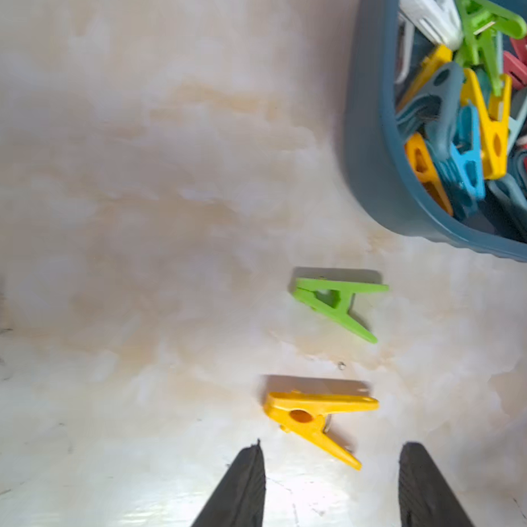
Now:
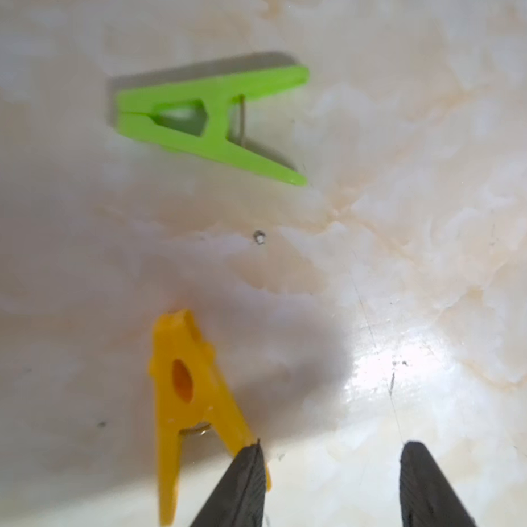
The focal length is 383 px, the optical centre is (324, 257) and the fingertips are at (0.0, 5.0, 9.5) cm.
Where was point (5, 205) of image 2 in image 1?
[223, 319]
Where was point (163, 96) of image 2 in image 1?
[322, 285]
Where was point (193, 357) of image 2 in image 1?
[308, 407]
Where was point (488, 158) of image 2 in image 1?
[462, 347]
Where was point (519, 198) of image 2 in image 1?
[476, 373]
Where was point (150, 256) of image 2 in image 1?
[285, 364]
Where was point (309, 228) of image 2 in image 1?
[368, 366]
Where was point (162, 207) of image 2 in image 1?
[298, 337]
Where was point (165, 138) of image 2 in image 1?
[315, 304]
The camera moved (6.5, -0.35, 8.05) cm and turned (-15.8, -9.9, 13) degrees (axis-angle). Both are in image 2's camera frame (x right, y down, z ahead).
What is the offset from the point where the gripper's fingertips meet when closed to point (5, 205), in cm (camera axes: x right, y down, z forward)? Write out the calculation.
Same point in image 1: (223, 319)
Lens distortion: small
With the camera's turn undone = (223, 319) rotated by (15.8, 9.9, -13) degrees = (296, 226)
Disparity in x = 296 - 5 = 291 px
Pixels from centre = 296 - 324 = -28 px
Depth = (focal length * move right - pixels from centre * move ahead) / disparity = (383 * 6.5 - (-28) * 8.05) / 291 = (2489.5 - (-225.4)) / 291 = 2714.9 / 291 = 9.3 cm
Right of the camera = (x - centre x) * depth / focal length = (5 - 324) * 9.3 / 383 = -7.7 cm
Down from the camera = (y - centre y) * depth / focal length = (205 - 257) * 9.3 / 383 = -1.3 cm
From the fingertips = (right, down, depth) - fingertips = (-7.7, -1.3, 9.3) - (0.0, 5.0, 9.5) = (-7.7, -6.3, -0.2) cm
Between the fingers? no
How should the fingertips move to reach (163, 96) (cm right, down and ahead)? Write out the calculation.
Same point in image 1: (322, 285)
Lens distortion: small
With the camera's turn undone = (322, 285) rotated by (15.8, 9.9, -13) degrees = (384, 171)
Disparity in x = 384 - 163 = 221 px
Pixels from centre = 384 - 324 = 60 px
Depth = (focal length * move right - pixels from centre * move ahead) / disparity = (383 * 6.5 - 60 * 8.05) / 221 = (2489.5 - 483) / 221 = 2006.5 / 221 = 9.1 cm
Right of the camera ~ -3.8 cm
Down from the camera ~ -3.6 cm
From the fingertips = (right, down, depth) - fingertips = (-3.8, -3.6, 9.1) - (0.0, 5.0, 9.5) = (-3.8, -8.6, -0.4) cm
Between the fingers? no
